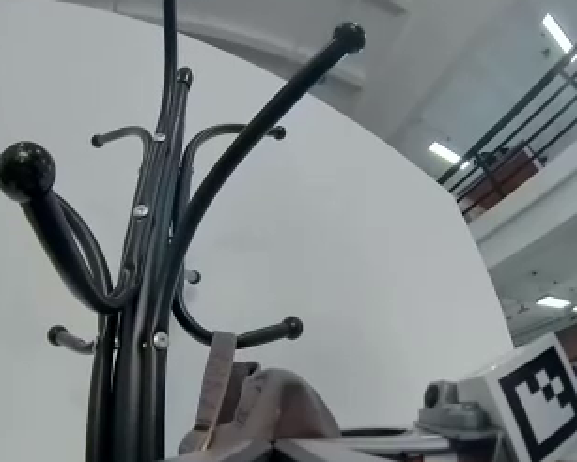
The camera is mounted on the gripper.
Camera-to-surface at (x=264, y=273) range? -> Somewhere near 501 mm.
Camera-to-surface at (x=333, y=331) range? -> Somewhere near 490 mm.
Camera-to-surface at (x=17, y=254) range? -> Somewhere near 318 mm.
